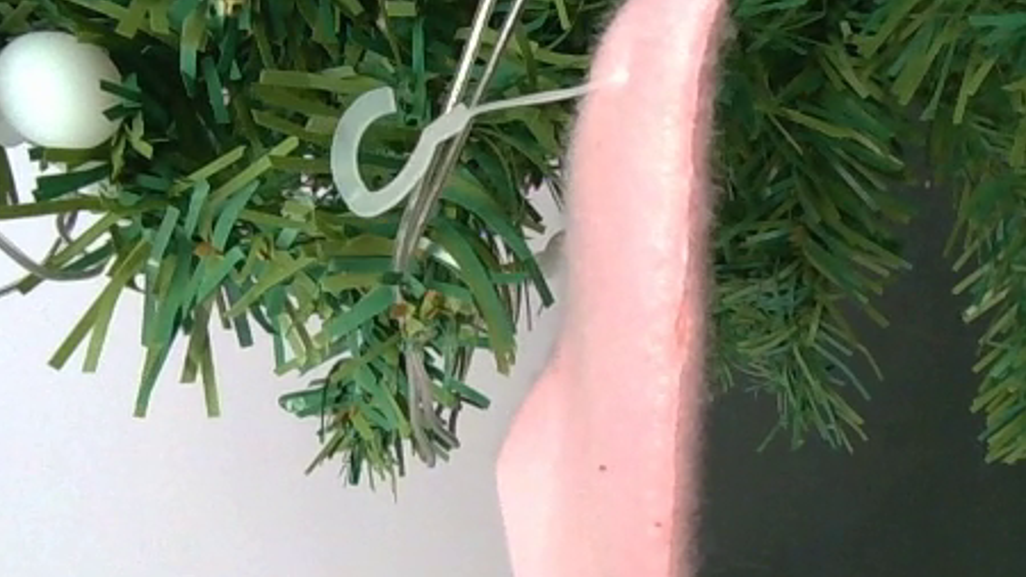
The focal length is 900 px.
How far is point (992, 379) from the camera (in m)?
0.246
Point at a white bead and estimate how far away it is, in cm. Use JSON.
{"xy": [46, 78], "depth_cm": 11.4}
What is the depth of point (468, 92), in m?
0.098
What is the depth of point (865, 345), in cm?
46.2
